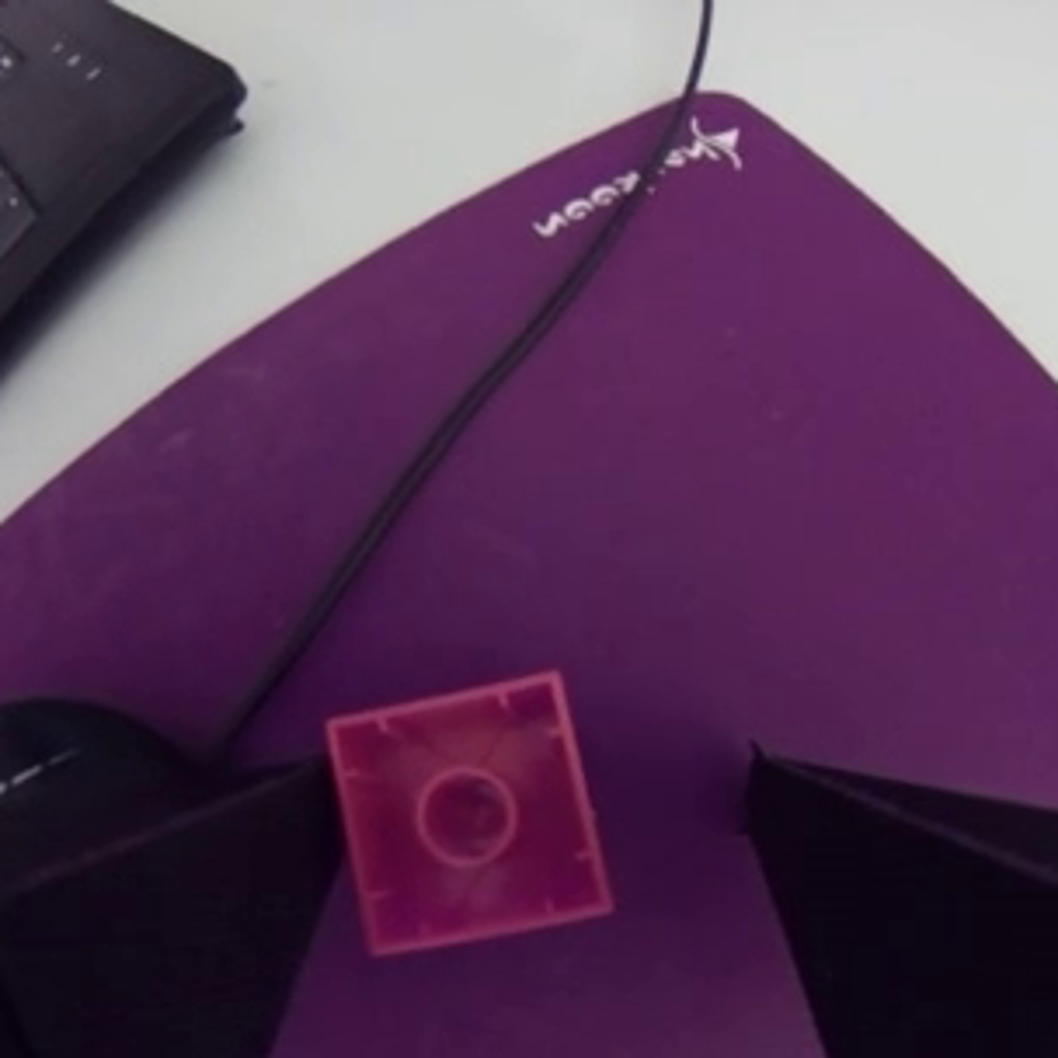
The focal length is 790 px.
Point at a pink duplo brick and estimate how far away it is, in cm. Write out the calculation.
Location: (468, 819)
Edges: (350, 841), (585, 792)
Span in pixels = √((585 - 350)² + (841 - 792)²) = 240 px
Real span ≈ 3.1 cm
Distance from the camera = focal length × real span / span in pixels = 790 × 3.1 / 240 = 10.2 cm
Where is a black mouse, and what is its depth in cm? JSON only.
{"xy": [36, 760], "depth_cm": 9.9}
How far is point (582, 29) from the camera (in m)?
0.178
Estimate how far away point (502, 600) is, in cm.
12.7
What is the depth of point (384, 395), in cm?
14.0
